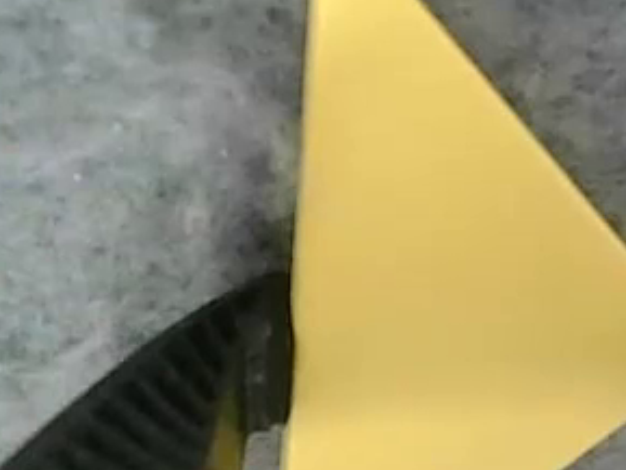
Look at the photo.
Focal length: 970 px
Along the depth axis, the point at [258, 466] lies beyond the point at [139, 447] by 3.0 centimeters.
